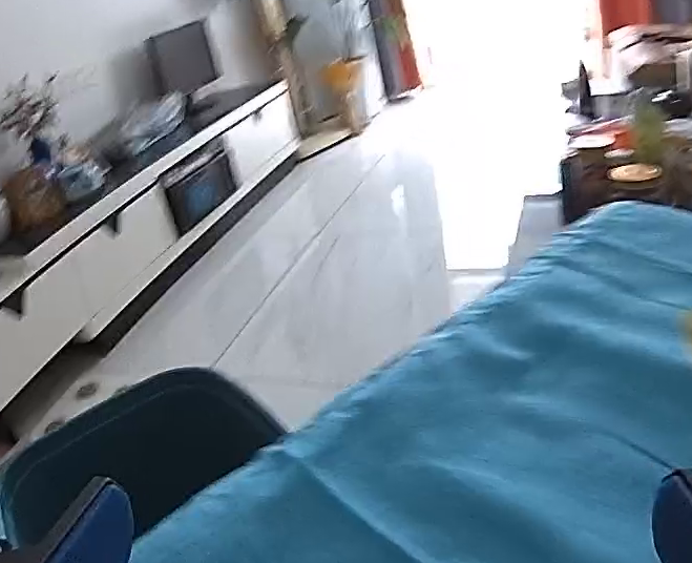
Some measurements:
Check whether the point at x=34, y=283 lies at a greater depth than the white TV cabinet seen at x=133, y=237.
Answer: no
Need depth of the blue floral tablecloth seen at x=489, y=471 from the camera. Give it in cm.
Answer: about 25.0 cm
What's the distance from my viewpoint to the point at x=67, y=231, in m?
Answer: about 1.815 m
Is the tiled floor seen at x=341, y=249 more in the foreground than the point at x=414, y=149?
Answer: yes
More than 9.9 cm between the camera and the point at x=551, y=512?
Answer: yes
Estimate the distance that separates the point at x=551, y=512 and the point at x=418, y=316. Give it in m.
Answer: about 1.574 m
